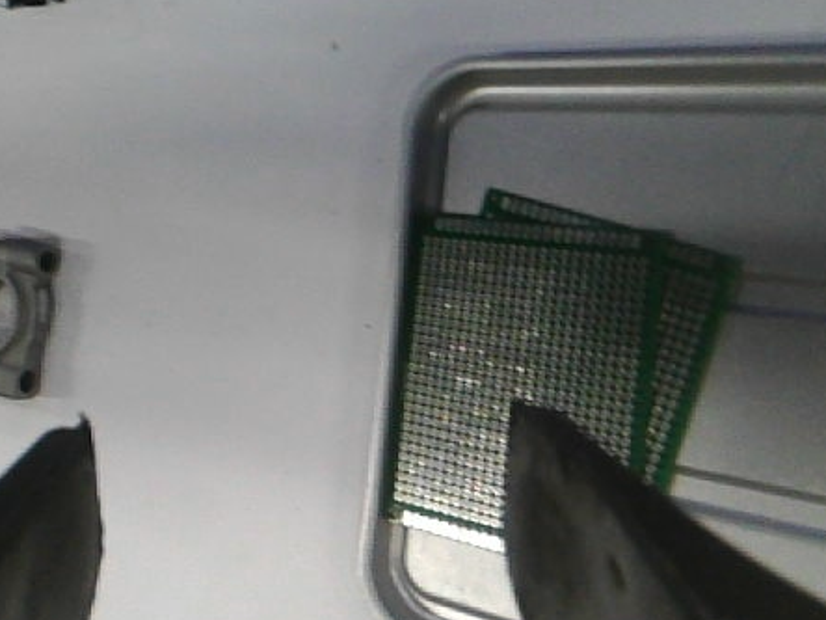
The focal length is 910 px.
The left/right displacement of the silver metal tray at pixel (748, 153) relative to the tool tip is 0.099 metres to the right.
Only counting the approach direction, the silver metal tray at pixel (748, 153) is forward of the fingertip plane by 0.099 metres.
